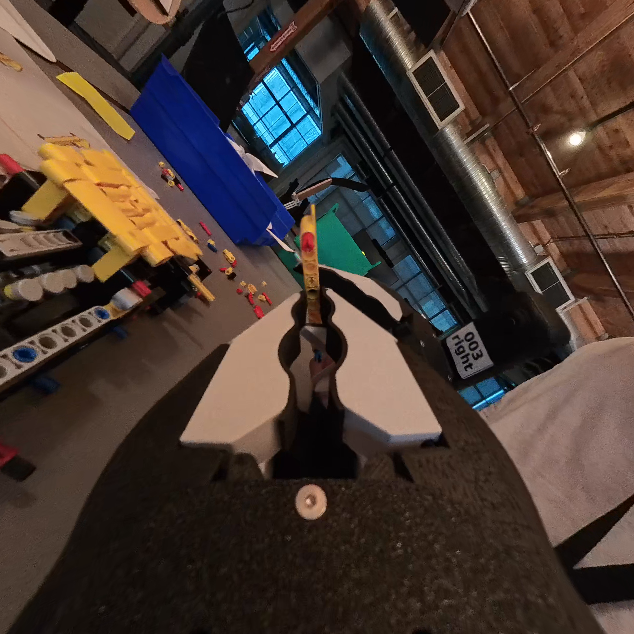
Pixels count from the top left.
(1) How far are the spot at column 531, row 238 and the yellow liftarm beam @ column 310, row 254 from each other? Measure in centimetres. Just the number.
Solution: 468.1
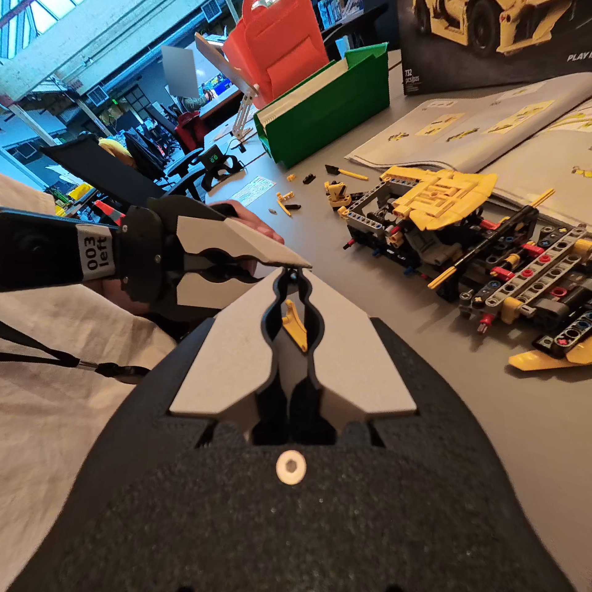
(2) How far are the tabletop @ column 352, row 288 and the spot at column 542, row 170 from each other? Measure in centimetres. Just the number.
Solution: 21.3
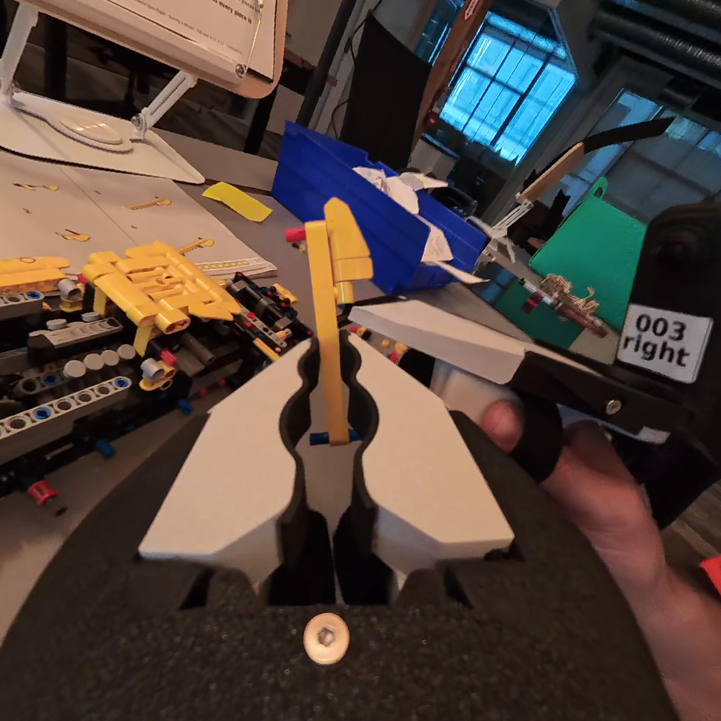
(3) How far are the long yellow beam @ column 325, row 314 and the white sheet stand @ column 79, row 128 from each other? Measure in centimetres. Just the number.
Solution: 46.3
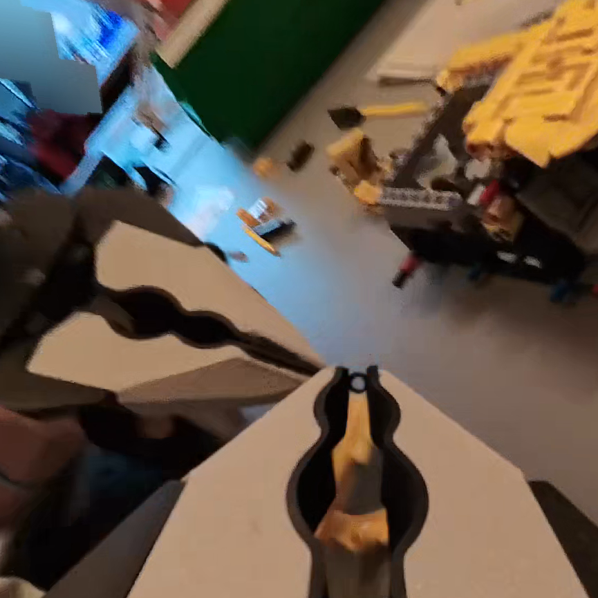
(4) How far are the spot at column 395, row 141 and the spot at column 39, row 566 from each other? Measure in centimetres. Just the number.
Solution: 35.5
